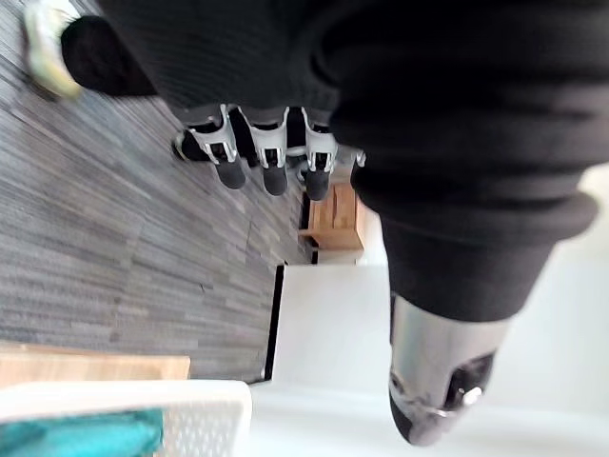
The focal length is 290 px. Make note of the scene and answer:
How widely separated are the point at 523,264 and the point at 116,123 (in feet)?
3.27

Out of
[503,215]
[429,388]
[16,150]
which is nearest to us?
[503,215]

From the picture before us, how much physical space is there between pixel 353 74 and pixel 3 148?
838 millimetres

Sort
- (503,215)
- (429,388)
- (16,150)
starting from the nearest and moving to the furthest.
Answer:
(503,215)
(429,388)
(16,150)

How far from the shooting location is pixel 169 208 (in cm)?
94.4

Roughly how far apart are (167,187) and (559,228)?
1.03m

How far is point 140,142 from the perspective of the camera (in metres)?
0.86

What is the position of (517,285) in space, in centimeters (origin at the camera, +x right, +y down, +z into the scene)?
(5.2, 1.2, 7.2)

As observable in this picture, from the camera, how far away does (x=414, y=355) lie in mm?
105

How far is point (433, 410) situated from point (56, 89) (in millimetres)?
902

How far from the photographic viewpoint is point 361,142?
0.06m

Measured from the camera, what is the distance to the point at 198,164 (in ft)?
3.42

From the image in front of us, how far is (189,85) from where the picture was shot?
69 millimetres

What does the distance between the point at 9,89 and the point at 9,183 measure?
0.623ft

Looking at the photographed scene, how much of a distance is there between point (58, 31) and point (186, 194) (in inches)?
20.00

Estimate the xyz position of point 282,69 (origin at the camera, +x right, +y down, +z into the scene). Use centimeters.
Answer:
(-0.6, -3.4, 5.8)

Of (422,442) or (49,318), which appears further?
(49,318)

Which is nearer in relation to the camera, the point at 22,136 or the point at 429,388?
the point at 429,388

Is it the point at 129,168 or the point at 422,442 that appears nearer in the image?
the point at 422,442

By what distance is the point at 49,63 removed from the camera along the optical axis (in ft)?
1.95

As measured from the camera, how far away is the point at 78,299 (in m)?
0.72

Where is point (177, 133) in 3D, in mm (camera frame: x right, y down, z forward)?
(-449, -352, 965)

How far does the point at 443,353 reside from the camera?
0.10 meters
